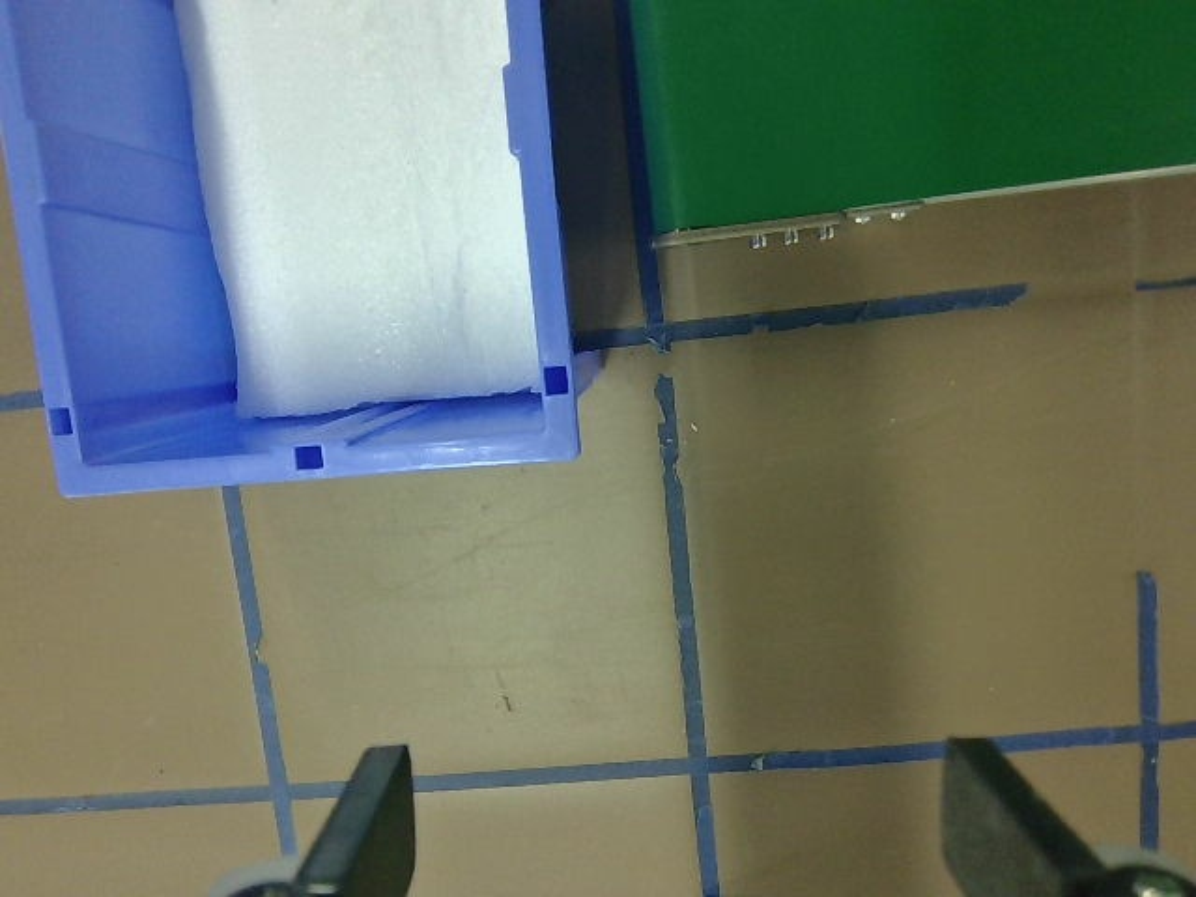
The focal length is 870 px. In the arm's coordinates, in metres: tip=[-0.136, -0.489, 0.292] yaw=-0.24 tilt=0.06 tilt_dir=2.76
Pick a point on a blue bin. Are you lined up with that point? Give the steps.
Blue bin: pixel (122, 281)
Where the gripper would land: (663, 500)
Error right in the picture ≈ -0.223 m
Error up in the picture ≈ 0.111 m
Picture right, in the arm's axes = (cos(yaw), sin(yaw)) = (cos(-0.24), sin(-0.24)) = (0.971, -0.238)
Picture up, in the arm's axes = (-sin(yaw), cos(yaw)) = (0.238, 0.971)
Move = error right × picture right + error up × picture up = -0.223 × (0.971, -0.238) + 0.111 × (0.238, 0.971) = (-0.190, 0.161) m
Target = tip + move = (-0.136, -0.489) + (-0.190, 0.161) = (-0.326, -0.328) m
Distance to move = √((-0.190)² + 0.161²) = 0.249 m
Lined up (within 0.02 m)? 0.249 ≥ 0.02, so no
